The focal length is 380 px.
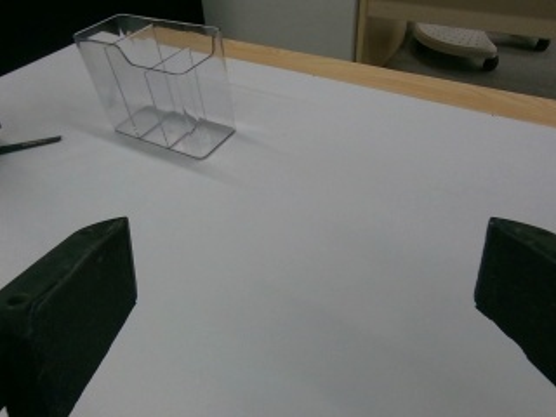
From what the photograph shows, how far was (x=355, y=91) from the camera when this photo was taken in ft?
1.401

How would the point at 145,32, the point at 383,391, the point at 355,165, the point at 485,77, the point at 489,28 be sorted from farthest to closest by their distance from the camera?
1. the point at 485,77
2. the point at 489,28
3. the point at 145,32
4. the point at 355,165
5. the point at 383,391

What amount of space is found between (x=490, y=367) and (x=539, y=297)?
0.157 m

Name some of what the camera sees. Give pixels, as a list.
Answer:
- clear organiser (164, 86)

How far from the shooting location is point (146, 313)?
0.240 meters

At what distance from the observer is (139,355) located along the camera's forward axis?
8.68 inches

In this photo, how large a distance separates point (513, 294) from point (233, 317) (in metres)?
0.178

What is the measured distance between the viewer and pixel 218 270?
0.261 meters

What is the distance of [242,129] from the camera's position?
38.7 centimetres

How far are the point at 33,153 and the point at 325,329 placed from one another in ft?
1.126

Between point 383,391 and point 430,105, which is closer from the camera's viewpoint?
point 383,391

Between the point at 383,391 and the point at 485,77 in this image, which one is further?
the point at 485,77

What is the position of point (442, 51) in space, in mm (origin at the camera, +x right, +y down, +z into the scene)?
(733, -704, 1694)

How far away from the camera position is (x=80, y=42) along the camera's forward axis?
0.327 m

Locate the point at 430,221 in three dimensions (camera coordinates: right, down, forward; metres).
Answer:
(0.113, 0.010, 0.282)

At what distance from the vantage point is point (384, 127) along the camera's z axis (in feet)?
1.219

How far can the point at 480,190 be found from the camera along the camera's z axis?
0.302 meters

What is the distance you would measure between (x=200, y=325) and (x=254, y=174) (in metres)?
0.147
